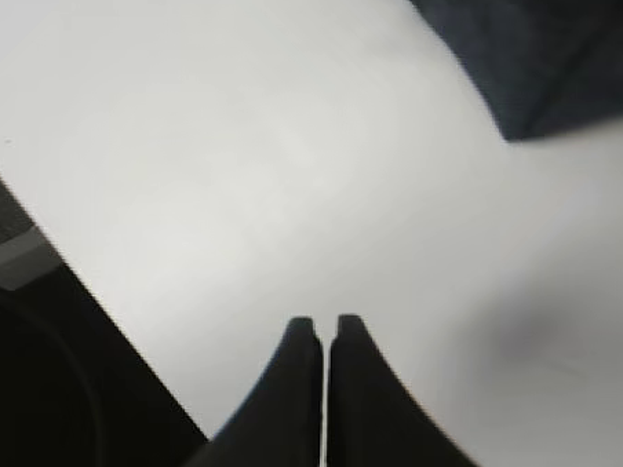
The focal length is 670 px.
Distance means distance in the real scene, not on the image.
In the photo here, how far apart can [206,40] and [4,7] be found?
81 millimetres

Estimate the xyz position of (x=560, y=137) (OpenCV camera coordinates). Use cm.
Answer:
(7.9, -3.1, 21.2)

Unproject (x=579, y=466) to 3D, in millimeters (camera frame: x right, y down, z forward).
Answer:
(85, 74, 215)

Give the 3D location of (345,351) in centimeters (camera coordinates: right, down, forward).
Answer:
(0.5, 1.8, 10.2)

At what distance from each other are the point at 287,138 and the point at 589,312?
0.113 metres

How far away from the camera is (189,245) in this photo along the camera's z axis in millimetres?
242

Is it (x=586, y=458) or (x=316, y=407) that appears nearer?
(x=316, y=407)

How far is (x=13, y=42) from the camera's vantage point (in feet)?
0.836

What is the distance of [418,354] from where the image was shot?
0.737 feet

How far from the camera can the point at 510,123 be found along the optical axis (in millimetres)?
206

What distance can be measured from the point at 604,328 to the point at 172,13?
179 millimetres

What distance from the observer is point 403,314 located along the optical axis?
0.225 meters

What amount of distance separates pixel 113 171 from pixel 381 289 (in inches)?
4.16

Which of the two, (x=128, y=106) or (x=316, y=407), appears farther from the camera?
(x=128, y=106)

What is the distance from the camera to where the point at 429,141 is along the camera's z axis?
0.221 meters

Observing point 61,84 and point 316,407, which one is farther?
point 61,84

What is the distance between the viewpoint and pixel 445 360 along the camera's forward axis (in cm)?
22.3

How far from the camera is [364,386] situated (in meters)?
0.092

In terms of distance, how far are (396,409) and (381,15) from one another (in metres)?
0.167

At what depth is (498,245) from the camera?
21.7 cm

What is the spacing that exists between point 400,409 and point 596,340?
0.148 metres
